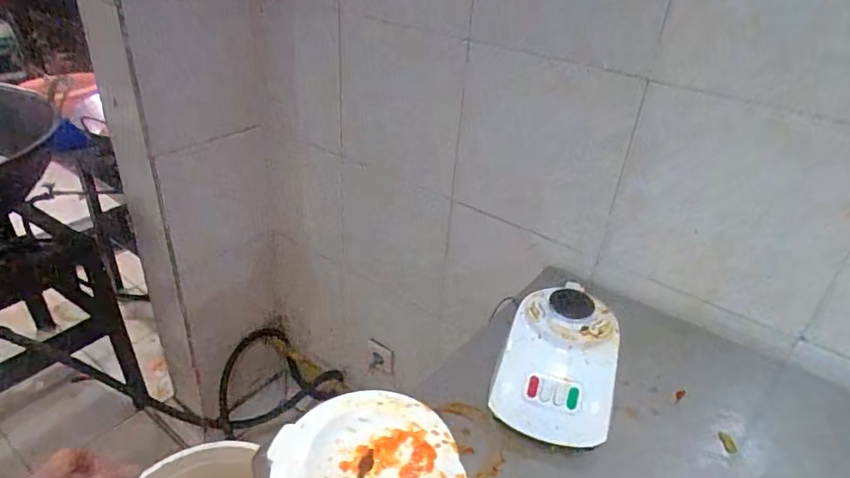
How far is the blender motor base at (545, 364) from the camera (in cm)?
64.9
